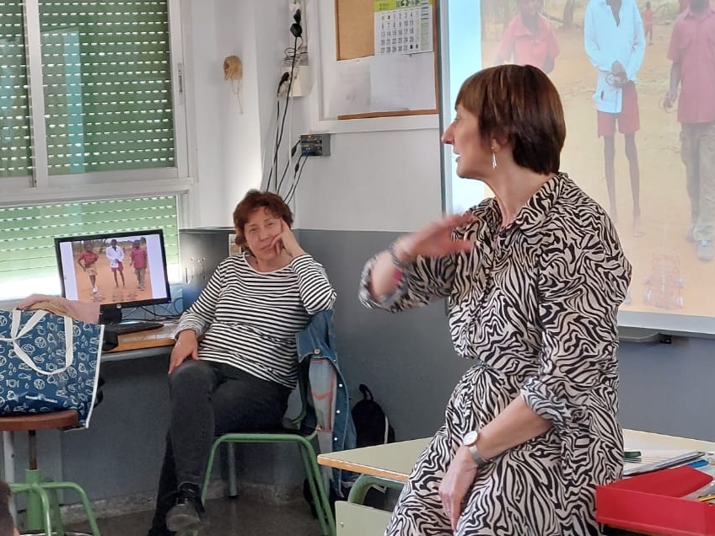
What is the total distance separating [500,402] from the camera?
269 centimetres

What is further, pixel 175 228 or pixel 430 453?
pixel 175 228

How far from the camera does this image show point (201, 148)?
6.17 metres

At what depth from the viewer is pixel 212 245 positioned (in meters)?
5.83

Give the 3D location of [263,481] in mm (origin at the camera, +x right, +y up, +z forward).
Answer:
(-389, -885, 5969)

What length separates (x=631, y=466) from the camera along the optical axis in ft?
9.56

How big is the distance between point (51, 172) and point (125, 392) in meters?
0.95

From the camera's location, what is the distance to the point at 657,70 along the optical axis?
14.8 ft

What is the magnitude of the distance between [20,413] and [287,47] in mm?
2050

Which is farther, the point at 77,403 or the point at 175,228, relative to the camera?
the point at 175,228

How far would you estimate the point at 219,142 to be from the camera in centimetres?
620

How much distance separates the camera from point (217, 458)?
19.7 feet

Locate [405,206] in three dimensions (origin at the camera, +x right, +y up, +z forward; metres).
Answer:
(0.18, 0.24, 5.51)

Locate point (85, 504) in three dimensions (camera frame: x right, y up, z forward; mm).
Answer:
(-905, -788, 4758)

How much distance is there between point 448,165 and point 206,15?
1461mm

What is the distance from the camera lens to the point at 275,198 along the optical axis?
5.31 metres

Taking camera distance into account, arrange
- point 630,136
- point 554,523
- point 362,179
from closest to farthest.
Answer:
point 554,523 < point 630,136 < point 362,179

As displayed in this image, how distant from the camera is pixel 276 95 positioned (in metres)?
5.99

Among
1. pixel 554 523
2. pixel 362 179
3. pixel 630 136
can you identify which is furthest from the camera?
pixel 362 179

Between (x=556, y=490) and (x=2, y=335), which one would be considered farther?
(x=2, y=335)

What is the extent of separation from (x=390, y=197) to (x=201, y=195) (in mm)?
1022

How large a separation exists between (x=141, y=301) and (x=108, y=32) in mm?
1160

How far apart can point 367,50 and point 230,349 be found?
1.29 meters
